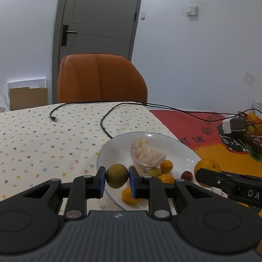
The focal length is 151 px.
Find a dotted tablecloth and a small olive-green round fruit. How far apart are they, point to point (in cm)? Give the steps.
Dotted tablecloth: pixel (19, 145), depth ≈ 27.7 cm
Small olive-green round fruit: pixel (117, 176), depth ≈ 13.0 cm
Offset across the image ≈ 21.6 cm
Depth offset = 27.7 - 13.0 = 14.7 cm
Distance = √(offset across the image² + depth offset²) = √(21.6² + 14.7²) = 26.1 cm
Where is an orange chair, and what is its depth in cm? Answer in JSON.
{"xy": [99, 80], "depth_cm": 64.7}
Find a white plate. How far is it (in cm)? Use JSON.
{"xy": [119, 145], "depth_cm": 28.7}
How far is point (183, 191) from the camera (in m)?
0.078
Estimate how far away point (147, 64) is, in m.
1.327
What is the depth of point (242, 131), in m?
0.473
